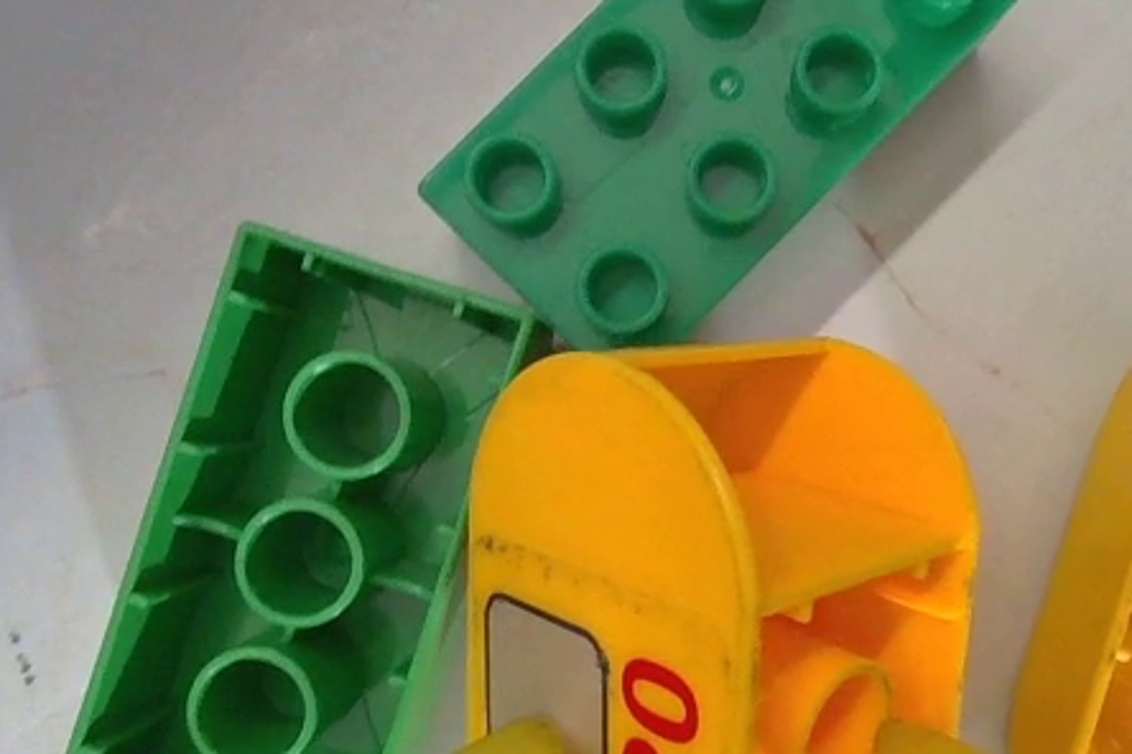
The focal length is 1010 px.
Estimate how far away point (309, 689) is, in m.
0.100
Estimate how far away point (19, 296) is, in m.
0.122
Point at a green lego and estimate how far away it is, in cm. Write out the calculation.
Pixel: (263, 681)
Edge pixels: (147, 516), (449, 616)
Apparent span = sqrt((449 - 147)^2 + (616 - 516)^2) = 318 px
Real span ≈ 3.2 cm
Depth = focal length * real span / apparent span = 1010 * 3.2 / 318 = 10.2 cm
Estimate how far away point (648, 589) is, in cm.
7.4
